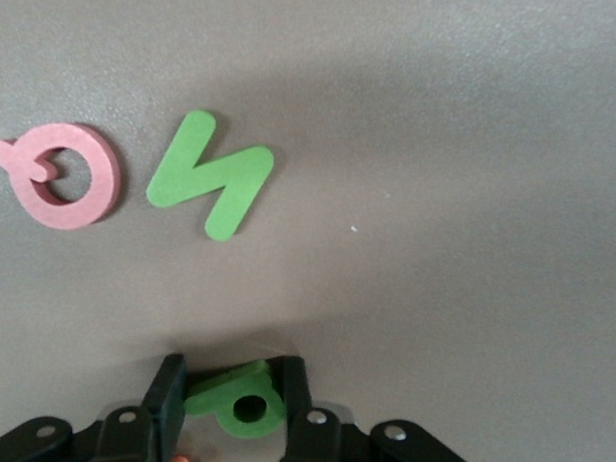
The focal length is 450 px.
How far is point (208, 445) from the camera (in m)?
0.17
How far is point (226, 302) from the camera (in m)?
0.15
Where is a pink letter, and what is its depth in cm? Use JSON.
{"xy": [23, 156], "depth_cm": 13.3}
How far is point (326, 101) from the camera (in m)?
0.14
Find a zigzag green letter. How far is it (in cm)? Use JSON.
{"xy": [179, 180], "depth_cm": 13.3}
